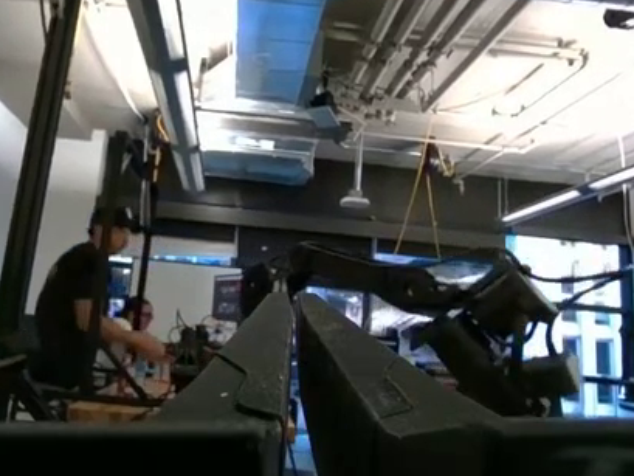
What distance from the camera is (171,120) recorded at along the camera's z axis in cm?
306.9

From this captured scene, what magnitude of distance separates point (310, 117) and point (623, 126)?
224.2 cm

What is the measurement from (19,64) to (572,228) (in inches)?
192.76

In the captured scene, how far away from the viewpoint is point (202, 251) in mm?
4691

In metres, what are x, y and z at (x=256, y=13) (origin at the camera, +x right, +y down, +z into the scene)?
(-0.292, -1.075, 2.397)

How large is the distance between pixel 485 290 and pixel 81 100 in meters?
3.994

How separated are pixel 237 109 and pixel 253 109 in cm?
11.7

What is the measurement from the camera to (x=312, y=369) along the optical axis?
0.090m

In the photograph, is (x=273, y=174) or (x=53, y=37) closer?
(x=53, y=37)

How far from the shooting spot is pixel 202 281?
4.598 metres

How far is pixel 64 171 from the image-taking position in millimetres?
4039

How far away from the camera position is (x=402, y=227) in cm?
486.4

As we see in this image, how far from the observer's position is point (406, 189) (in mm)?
4938

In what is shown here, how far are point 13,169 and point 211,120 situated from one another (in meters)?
1.609

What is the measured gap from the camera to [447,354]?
578 millimetres

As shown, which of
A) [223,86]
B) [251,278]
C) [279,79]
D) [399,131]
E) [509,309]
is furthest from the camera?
[399,131]

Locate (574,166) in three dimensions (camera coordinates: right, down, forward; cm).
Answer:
(218.8, -61.5, 463.9)

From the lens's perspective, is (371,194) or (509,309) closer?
(509,309)

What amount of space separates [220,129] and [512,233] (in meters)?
2.840

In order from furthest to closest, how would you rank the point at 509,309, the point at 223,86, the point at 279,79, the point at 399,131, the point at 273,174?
the point at 273,174 > the point at 399,131 > the point at 223,86 > the point at 279,79 > the point at 509,309

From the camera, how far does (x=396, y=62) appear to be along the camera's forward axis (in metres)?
3.319

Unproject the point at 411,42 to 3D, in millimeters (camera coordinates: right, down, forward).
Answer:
(559, -1177, 3132)
